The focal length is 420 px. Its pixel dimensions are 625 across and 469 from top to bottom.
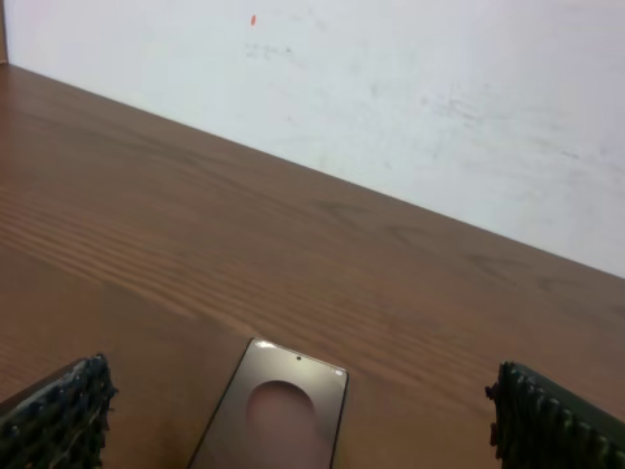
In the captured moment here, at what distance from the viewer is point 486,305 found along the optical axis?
1.485 feet

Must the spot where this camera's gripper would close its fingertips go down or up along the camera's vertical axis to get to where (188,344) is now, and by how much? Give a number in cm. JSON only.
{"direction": "down", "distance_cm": 4.4}

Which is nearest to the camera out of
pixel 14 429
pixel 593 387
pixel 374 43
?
pixel 14 429

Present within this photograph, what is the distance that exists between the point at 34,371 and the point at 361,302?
0.26 m

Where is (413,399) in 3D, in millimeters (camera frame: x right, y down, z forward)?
(75, 123, 316)

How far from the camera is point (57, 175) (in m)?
0.42

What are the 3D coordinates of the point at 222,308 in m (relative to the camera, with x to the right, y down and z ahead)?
(-0.072, 0.059, 0.337)

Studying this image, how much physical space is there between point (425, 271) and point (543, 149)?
0.822ft

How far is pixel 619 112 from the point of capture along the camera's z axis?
0.52 m

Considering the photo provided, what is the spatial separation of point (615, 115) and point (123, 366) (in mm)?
608

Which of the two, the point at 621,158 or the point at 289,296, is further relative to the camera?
the point at 621,158

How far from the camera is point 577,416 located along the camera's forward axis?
6.8 cm

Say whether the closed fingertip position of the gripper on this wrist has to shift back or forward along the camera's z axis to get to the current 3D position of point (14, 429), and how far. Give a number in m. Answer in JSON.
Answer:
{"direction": "back", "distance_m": 0.029}

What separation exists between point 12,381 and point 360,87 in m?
0.47

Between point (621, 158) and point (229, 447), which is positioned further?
point (621, 158)

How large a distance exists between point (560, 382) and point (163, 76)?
59.7 cm

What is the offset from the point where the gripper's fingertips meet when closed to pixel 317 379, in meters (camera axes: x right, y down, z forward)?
(0.004, 0.070, 0.206)

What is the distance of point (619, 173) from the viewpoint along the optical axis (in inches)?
22.03

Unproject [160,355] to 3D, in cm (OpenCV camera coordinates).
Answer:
(-10.3, 8.1, 28.5)

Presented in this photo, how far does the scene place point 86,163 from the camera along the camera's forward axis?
0.45 meters

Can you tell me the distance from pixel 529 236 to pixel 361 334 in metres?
0.39

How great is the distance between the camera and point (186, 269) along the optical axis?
36.3cm

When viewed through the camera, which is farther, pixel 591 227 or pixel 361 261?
pixel 591 227

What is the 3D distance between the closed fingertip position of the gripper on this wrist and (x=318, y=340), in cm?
24.9

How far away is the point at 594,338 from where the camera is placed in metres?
0.46

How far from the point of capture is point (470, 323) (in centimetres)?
41.7

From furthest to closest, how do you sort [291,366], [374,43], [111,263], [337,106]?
[337,106] → [374,43] → [111,263] → [291,366]
